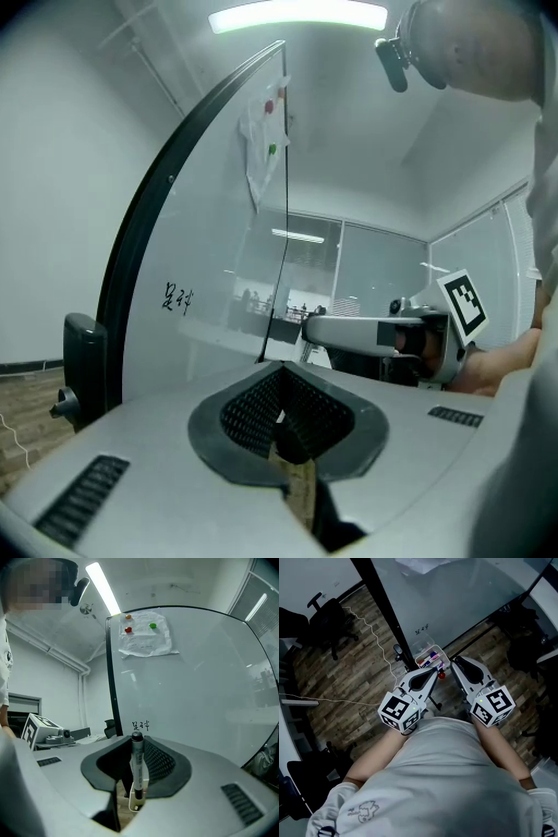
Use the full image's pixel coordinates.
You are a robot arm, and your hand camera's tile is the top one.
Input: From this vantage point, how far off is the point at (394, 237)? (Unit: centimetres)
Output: 185.9 centimetres
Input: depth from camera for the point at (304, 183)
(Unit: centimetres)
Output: 206.9 centimetres
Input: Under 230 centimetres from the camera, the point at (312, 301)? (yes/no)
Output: yes
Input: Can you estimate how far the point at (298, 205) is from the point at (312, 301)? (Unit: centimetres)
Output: 123.9 centimetres
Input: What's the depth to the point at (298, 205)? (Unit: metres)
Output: 2.027 metres
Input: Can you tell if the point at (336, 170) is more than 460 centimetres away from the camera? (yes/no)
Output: no
